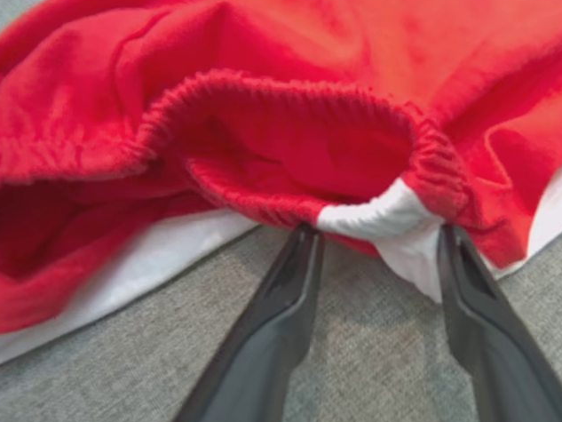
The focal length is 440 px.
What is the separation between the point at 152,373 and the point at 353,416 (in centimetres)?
4.9

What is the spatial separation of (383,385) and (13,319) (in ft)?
0.29

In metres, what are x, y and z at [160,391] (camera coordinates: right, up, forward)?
(-0.028, -0.043, 0.108)

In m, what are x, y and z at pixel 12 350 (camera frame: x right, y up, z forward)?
(-0.064, -0.034, 0.115)

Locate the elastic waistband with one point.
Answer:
[375,214]

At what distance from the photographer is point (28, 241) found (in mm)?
121

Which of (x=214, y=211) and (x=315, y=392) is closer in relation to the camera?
(x=315, y=392)

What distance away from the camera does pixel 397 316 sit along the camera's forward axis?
111mm

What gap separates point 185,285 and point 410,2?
0.10 meters

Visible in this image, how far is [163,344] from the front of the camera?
11.4cm

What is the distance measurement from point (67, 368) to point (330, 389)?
0.210 feet

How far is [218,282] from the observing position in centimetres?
12.1

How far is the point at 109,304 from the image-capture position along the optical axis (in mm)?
119

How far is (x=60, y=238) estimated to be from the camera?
126 millimetres

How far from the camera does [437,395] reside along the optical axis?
3.95 inches

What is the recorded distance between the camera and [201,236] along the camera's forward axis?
0.408 feet
